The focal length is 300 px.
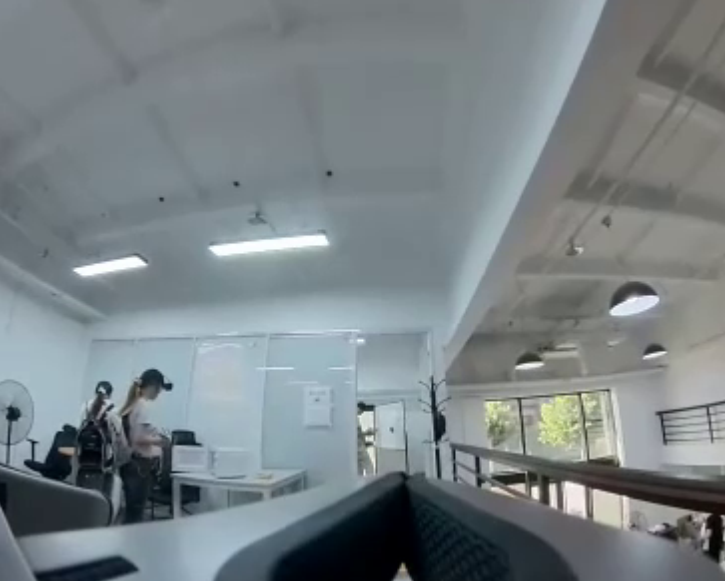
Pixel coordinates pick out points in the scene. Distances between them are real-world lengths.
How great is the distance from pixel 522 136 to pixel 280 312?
11.322 feet

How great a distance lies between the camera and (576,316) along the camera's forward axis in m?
5.34

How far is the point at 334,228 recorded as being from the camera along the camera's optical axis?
382.6 centimetres

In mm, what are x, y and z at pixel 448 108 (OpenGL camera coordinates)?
(728, 1678, -2527)

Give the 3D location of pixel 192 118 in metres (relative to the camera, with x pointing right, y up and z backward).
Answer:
(-1.677, 1.692, -2.692)

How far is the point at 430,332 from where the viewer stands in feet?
11.85

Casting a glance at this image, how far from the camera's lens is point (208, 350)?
388.9 cm

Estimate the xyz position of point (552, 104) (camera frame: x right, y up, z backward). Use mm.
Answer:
(682, 732, -938)

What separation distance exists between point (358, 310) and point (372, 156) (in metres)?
1.83

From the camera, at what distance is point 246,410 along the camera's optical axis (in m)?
3.47

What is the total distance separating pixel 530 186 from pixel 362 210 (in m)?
2.49

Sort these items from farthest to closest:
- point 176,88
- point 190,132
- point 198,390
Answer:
point 198,390 → point 190,132 → point 176,88

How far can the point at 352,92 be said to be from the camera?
250.3cm

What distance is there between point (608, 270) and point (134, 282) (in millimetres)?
7720

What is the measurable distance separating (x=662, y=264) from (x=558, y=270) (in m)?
2.19

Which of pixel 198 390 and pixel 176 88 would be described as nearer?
pixel 176 88

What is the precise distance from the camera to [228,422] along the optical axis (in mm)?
3425

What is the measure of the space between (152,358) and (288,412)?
2.29 metres

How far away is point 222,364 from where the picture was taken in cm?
377.7

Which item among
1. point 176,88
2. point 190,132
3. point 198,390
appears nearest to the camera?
point 176,88

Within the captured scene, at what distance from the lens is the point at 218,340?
3934 millimetres

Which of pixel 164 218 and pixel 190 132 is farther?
pixel 164 218
